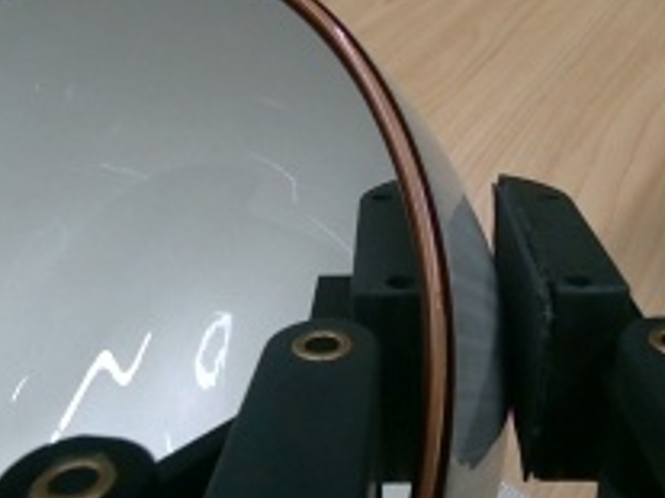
1. the depth at the white bowl at (x=91, y=277)? Answer in inches.
About 7.5 in
2. So how far is the spot at (x=480, y=168) from the white bowl at (x=91, y=277)? Answer in inches.
About 7.4 in
3. How much distance separates the camera from the spot at (x=316, y=438)? Answer in inches.
About 2.5 in
4. Camera distance of the spot at (x=114, y=367)? Answer in inches.
About 7.6 in
5. Looking at this photo, what's the depth of the spot at (x=175, y=168)? Answer in inches.
About 7.0 in
6. Using depth, how far is the spot at (x=316, y=438) from the spot at (x=615, y=162)? Answer in inches.
About 11.0 in
